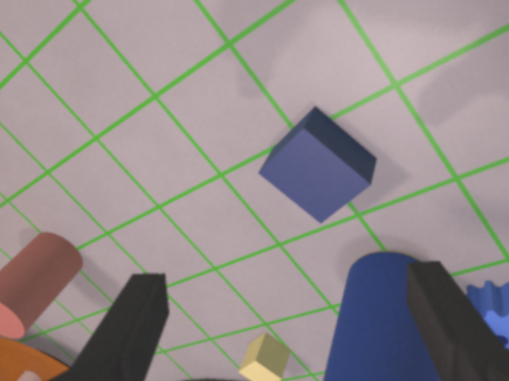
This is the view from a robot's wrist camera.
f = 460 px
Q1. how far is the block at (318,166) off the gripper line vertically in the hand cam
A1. The end-effector-frame vertical offset from the gripper line to the block at (318,166) comes out to 1.2 centimeters up.

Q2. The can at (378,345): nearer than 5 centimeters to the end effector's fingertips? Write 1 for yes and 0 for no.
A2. 0

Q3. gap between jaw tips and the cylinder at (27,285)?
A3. Measured from the fingertips, the cylinder at (27,285) is 24.4 centimeters away.

